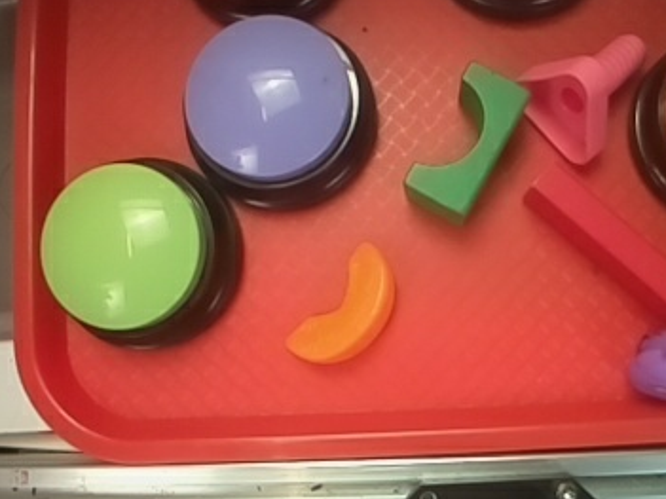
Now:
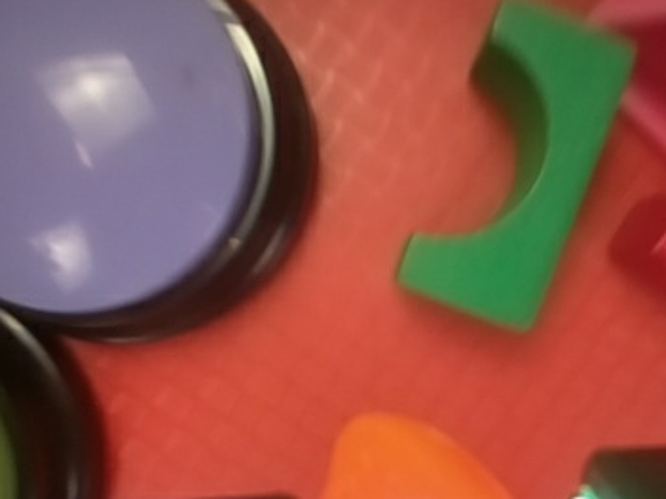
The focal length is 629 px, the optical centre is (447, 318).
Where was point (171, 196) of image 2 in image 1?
[308, 133]
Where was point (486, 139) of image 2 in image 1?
[463, 135]
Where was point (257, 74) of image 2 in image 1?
[353, 88]
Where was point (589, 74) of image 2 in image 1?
[505, 101]
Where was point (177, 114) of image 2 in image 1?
[316, 98]
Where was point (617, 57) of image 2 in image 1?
[519, 94]
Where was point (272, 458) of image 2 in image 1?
[329, 284]
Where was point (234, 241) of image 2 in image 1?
[327, 163]
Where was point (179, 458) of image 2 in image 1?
[281, 277]
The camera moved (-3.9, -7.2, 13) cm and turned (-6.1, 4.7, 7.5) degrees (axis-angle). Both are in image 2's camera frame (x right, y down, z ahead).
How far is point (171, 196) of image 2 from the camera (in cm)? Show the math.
Same point in image 1: (308, 133)
Lens distortion: small
Without the rotation = (308, 133) rotated by (6.1, -4.7, -7.5) degrees = (217, 77)
Shift in y = 77 − 196 = -119 px
Pixels from centre = 77 − 318 = -241 px
Depth = (focal length × move down − pixels from centre × move ahead) ÷ shift = (629 × (-7.2) − (-241) × 13) ÷ (-119) = (-4528.8 − (-3133)) ÷ (-119) = -1395.8 ÷ (-119) = 11.7 cm
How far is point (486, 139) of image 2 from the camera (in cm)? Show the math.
Same point in image 1: (463, 135)
Lens distortion: small
Without the rotation = (463, 135) rotated by (6.1, -4.7, -7.5) degrees = (382, 62)
Shift in x = 382 − 486 = -104 px
Pixels from centre = 382 − 447 = -65 px
Depth = (focal length × move right − pixels from centre × move ahead) ÷ shift = (629 × (-3.9) − (-65) × 13) ÷ (-104) = (-2453.1 − (-845)) ÷ (-104) = -1608.1 ÷ (-104) = 15.5 cm
